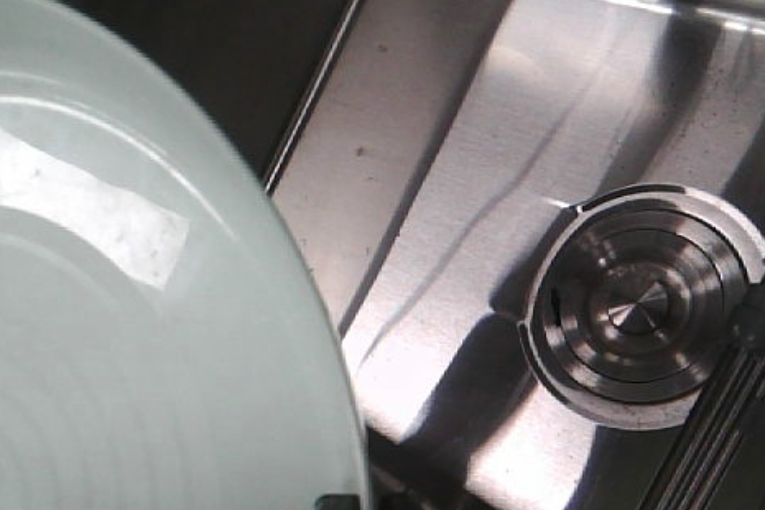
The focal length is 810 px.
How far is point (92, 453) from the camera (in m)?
0.163
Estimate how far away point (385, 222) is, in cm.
54.0
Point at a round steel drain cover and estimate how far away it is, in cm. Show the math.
Position in the image: (642, 278)
Edge pixels: (576, 411), (693, 191)
Span in the image = √((693 − 576)² + (411 − 191)²) = 249 px
Actual span ≈ 13.8 cm
Distance from the camera = focal length × actual span / span in the image = 810 × 13.8 / 249 = 44.9 cm
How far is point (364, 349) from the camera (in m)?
0.532
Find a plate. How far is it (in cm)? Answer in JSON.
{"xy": [104, 421], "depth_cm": 16.1}
